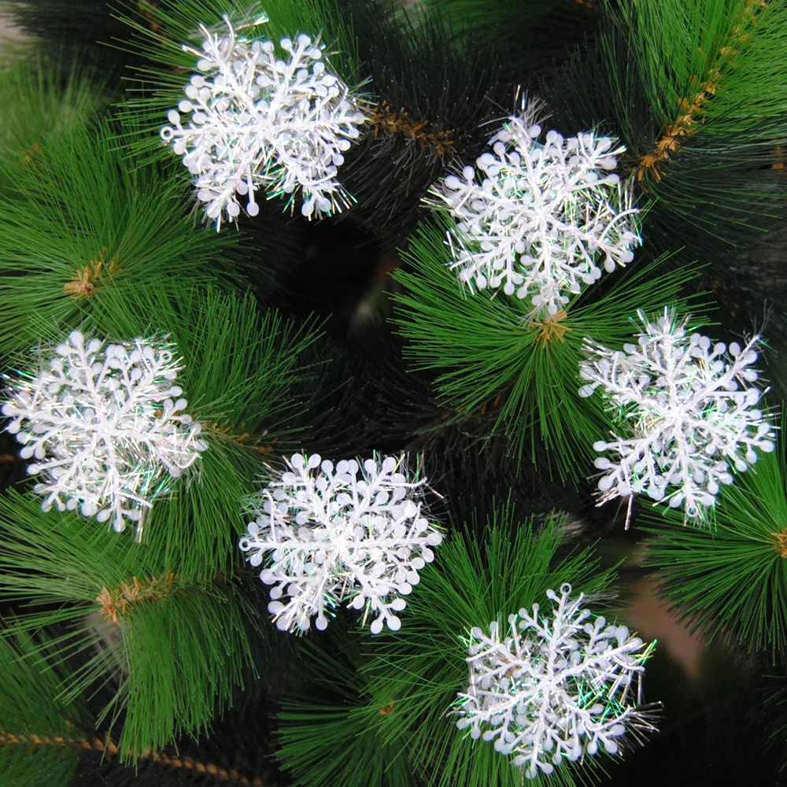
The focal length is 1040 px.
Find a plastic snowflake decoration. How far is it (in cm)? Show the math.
Location: (264, 123)
Opposite edges: (183, 48), (347, 196)
Size in the image = sqrt((347 - 183)^2 + (196 - 48)^2) = 221 px
Actual size ≈ 8.3 cm
Depth = focal length * actual size / size in the image = 1040 * 8.3 / 221 = 39.1 cm
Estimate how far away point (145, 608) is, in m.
0.446
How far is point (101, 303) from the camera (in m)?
0.436
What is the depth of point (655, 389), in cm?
39.7
